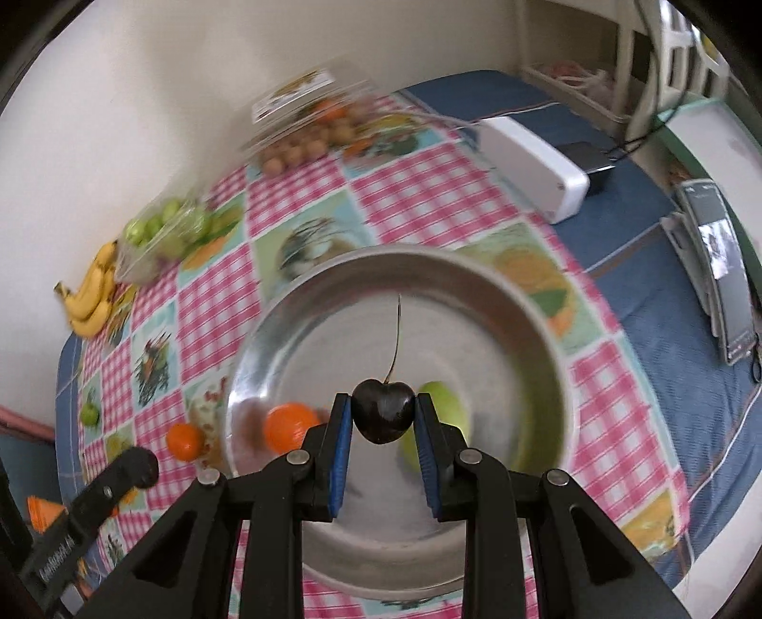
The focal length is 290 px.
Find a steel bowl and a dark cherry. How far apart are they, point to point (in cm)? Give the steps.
Steel bowl: at (472, 332), depth ≈ 19.1 cm
Dark cherry: at (382, 407), depth ≈ 11.2 cm
Difference in the image plane ≈ 6.8 cm
Depth difference = 19.1 - 11.2 = 7.9 cm
Total distance = sqrt(difference in the image plane^2 + depth difference^2) = sqrt(6.8^2 + 7.9^2) = 10.4 cm
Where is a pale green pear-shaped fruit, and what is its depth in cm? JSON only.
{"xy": [451, 411], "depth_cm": 15.2}
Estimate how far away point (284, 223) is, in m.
0.284
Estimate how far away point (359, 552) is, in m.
0.155
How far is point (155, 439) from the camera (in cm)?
24.2
